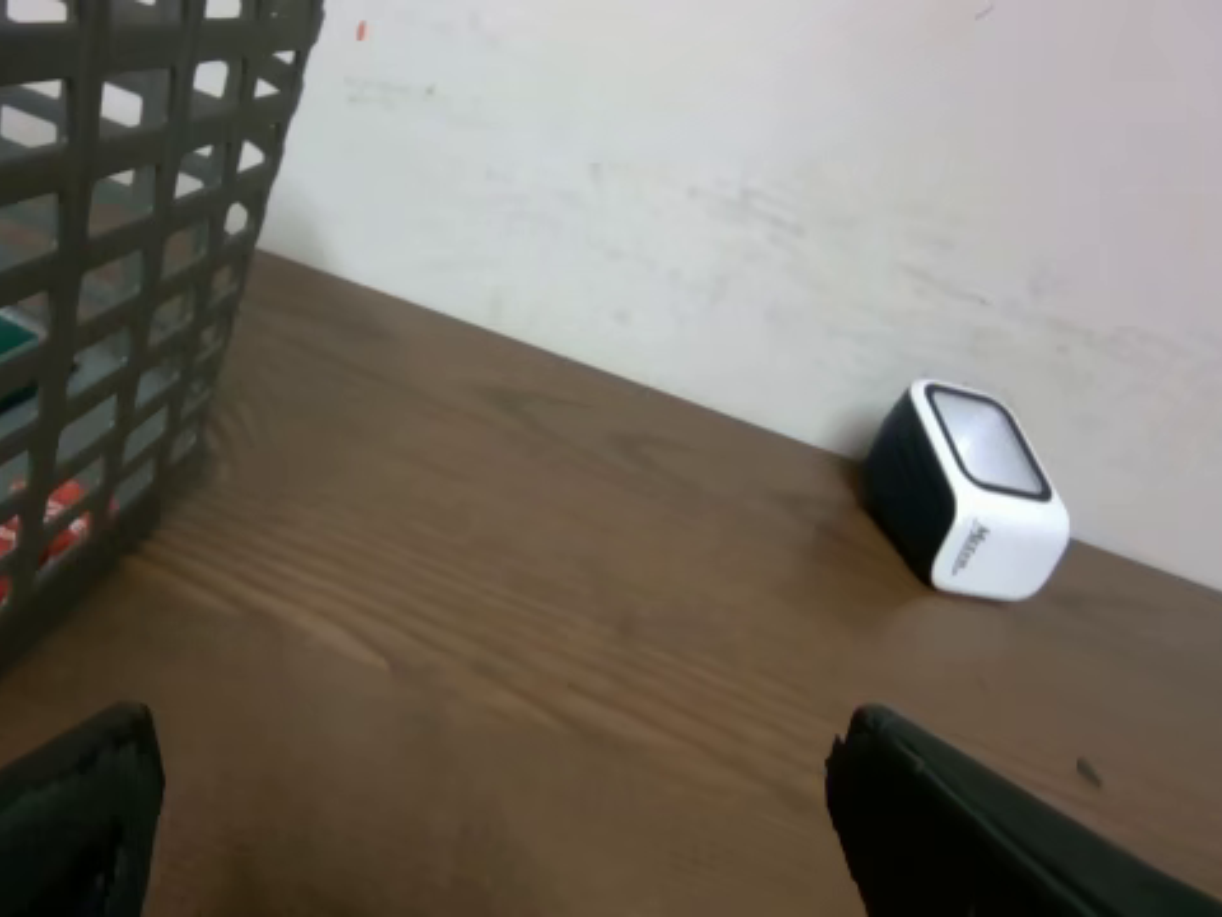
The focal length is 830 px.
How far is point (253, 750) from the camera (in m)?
0.274
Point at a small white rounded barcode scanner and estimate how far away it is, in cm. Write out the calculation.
Pixel: (963, 505)
Edges: (896, 403), (1035, 589)
Apparent size = √((1035 - 896)² + (589 - 403)²) = 232 px
Actual size ≈ 13.7 cm
Depth = focal length × actual size / apparent size = 830 × 13.7 / 232 = 49.0 cm
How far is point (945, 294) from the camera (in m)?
0.550
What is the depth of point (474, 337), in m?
0.596
